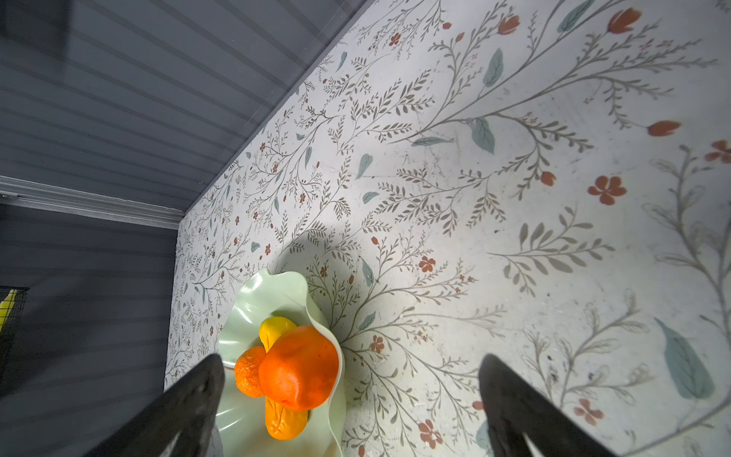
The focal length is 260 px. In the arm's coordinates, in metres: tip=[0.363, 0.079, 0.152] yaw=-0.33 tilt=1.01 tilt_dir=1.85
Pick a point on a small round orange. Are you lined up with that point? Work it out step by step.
Small round orange: at (249, 360)
Going straight down, the gripper lands at: (474, 336)
Offset right in the image ≈ -0.241 m
Offset up in the image ≈ -0.035 m
Image right, in the arm's axes = (cos(yaw), sin(yaw)) = (cos(-0.33), sin(-0.33)) = (0.946, -0.324)
Image up, in the arm's axes = (-sin(yaw), cos(yaw)) = (0.324, 0.946)
Move = offset right × image right + offset up × image up = -0.241 × (0.946, -0.324) + (-0.035) × (0.324, 0.946) = (-0.239, 0.045) m
Target = tip + move = (0.363, 0.079) + (-0.239, 0.045) = (0.124, 0.124) m
Length of the move = √((-0.239)² + 0.045²) = 0.243 m
Lined up (within 0.02 m)? 0.243 ≥ 0.02, so no
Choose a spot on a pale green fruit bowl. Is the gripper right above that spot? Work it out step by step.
Pale green fruit bowl: at (270, 296)
Going straight down, the gripper lands at: (474, 336)
Offset right in the image ≈ -0.223 m
Offset up in the image ≈ 0.034 m
Image right, in the arm's axes = (cos(yaw), sin(yaw)) = (cos(-0.33), sin(-0.33)) = (0.946, -0.324)
Image up, in the arm's axes = (-sin(yaw), cos(yaw)) = (0.324, 0.946)
Move = offset right × image right + offset up × image up = -0.223 × (0.946, -0.324) + 0.034 × (0.324, 0.946) = (-0.200, 0.104) m
Target = tip + move = (0.363, 0.079) + (-0.200, 0.104) = (0.163, 0.183) m
Length of the move = √((-0.200)² + 0.104²) = 0.225 m
Lined up (within 0.02 m)? 0.225 ≥ 0.02, so no
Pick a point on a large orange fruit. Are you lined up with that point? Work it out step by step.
Large orange fruit: at (298, 370)
Going straight down, the gripper lands at: (474, 336)
Offset right in the image ≈ -0.140 m
Offset up in the image ≈ -0.031 m
Image right, in the arm's axes = (cos(yaw), sin(yaw)) = (cos(-0.33), sin(-0.33)) = (0.946, -0.324)
Image up, in the arm's axes = (-sin(yaw), cos(yaw)) = (0.324, 0.946)
Move = offset right × image right + offset up × image up = -0.140 × (0.946, -0.324) + (-0.031) × (0.324, 0.946) = (-0.142, 0.016) m
Target = tip + move = (0.363, 0.079) + (-0.142, 0.016) = (0.221, 0.095) m
Length of the move = √((-0.142)² + 0.016²) = 0.143 m
Lined up (within 0.02 m)? 0.143 ≥ 0.02, so no
